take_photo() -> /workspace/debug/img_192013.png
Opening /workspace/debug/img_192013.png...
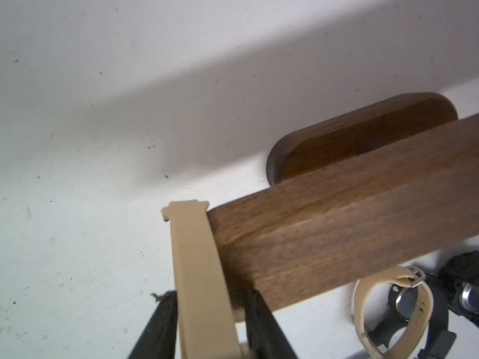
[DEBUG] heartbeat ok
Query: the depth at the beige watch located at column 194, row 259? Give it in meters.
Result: Around 0.084 meters.
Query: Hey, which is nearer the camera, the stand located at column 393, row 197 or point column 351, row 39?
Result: The stand located at column 393, row 197.
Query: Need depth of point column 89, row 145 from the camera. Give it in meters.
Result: Around 0.143 meters.
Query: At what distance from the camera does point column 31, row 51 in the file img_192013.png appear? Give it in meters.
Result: Around 0.123 meters.
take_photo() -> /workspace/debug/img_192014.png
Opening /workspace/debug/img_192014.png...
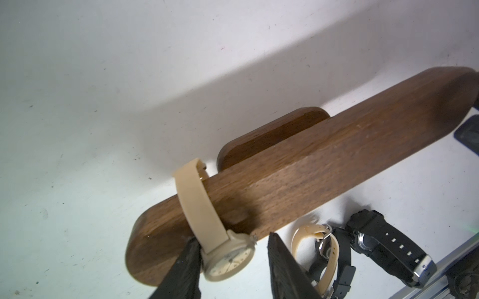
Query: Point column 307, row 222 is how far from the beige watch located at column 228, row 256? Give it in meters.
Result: Around 0.167 meters.
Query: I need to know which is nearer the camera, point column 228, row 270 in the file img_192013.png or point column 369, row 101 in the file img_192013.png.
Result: Point column 228, row 270 in the file img_192013.png.
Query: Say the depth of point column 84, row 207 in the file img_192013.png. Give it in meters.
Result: Around 0.153 meters.
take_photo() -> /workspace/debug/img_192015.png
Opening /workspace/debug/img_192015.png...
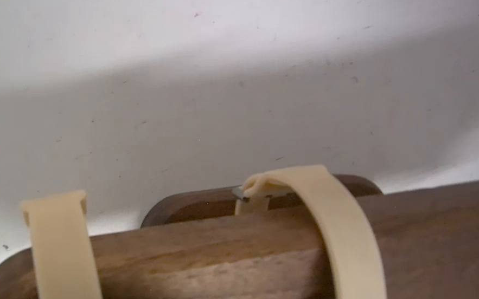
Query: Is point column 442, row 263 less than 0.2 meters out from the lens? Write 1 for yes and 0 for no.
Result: 1
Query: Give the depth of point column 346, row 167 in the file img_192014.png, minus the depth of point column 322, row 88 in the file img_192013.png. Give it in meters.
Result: -0.066 meters.
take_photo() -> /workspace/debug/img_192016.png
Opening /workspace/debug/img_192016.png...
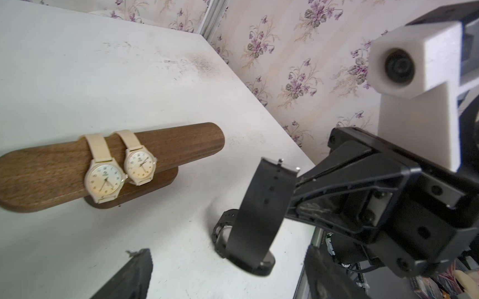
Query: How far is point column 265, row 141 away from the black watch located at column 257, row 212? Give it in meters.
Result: Around 0.464 meters.
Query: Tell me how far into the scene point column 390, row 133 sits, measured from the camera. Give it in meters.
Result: Around 0.149 meters.
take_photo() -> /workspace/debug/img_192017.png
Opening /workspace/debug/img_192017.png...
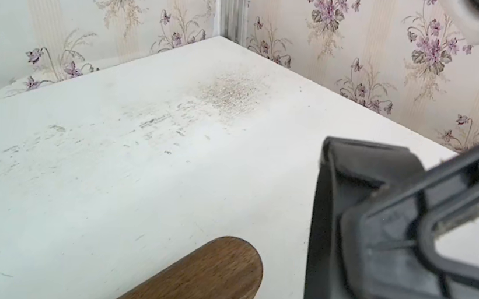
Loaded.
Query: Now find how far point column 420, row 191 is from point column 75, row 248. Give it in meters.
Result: Around 0.393 meters.
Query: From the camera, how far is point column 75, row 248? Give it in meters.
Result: Around 0.416 meters.
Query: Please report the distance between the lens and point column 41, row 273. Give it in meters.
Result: Around 0.396 meters.
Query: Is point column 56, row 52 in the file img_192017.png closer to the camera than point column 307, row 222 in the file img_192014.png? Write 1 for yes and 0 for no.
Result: 0
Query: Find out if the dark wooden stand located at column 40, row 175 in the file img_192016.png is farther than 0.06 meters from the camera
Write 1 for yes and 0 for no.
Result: 1
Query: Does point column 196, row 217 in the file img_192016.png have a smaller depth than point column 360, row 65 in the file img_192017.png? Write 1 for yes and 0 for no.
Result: 1
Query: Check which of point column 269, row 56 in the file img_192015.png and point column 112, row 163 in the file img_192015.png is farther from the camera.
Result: Point column 269, row 56 in the file img_192015.png.
